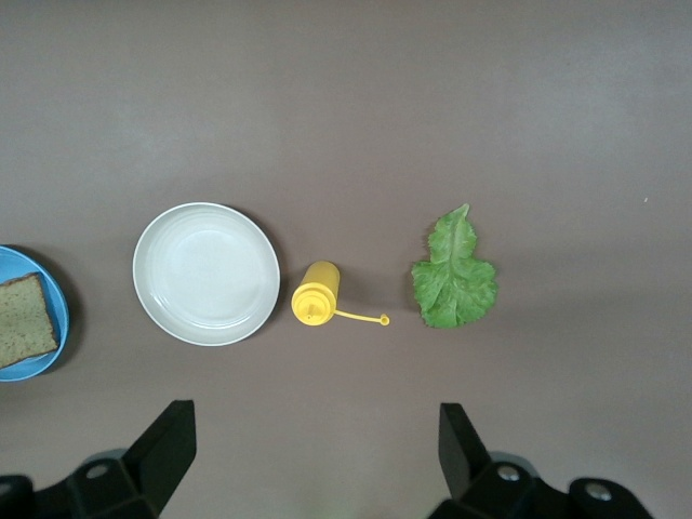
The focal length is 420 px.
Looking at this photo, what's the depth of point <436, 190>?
56.0 centimeters
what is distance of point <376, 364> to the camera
60.9 centimeters
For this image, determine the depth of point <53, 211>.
57.1 centimeters
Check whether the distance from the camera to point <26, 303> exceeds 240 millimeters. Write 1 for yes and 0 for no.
1
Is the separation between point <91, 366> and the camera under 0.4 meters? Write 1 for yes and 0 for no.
0
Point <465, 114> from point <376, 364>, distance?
36.6 centimeters
